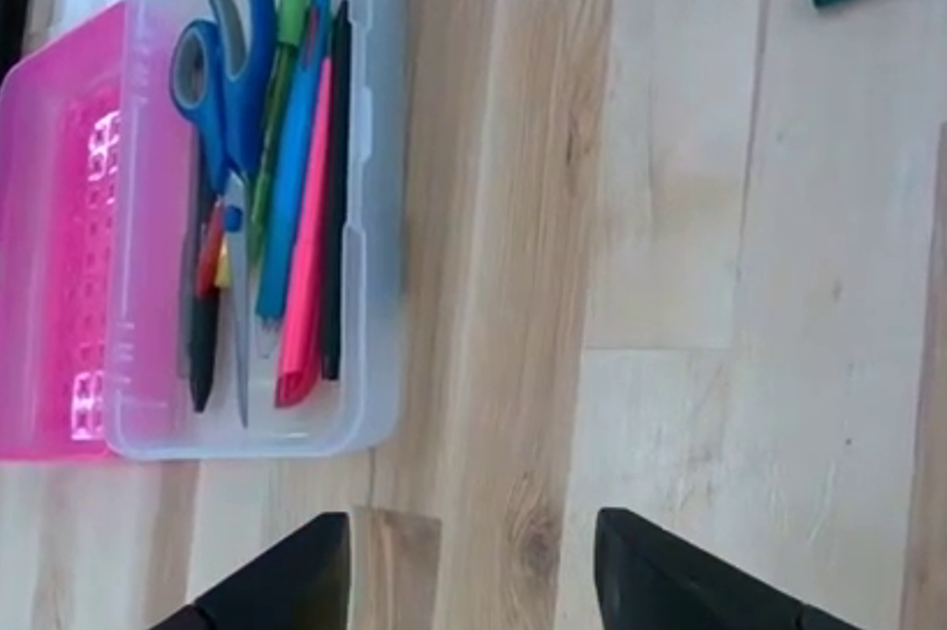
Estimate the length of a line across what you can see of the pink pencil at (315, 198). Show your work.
Physical size ~ 13.2 cm
Opposite edges: (295, 403), (329, 57)
Size in the image = sqrt((329 - 295)**2 + (403 - 57)**2) = 348 px
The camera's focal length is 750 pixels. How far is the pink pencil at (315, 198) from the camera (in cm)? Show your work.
Depth = focal length * physical size / size in the image = 750 * 13.2 / 348 = 28.4 cm
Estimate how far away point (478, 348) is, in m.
0.252
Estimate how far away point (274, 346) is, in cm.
29.4
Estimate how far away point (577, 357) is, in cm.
23.0
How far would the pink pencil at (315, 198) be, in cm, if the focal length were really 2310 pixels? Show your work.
Depth = focal length * physical size / size in the image = 2310 * 13.2 / 348 = 87.6 cm
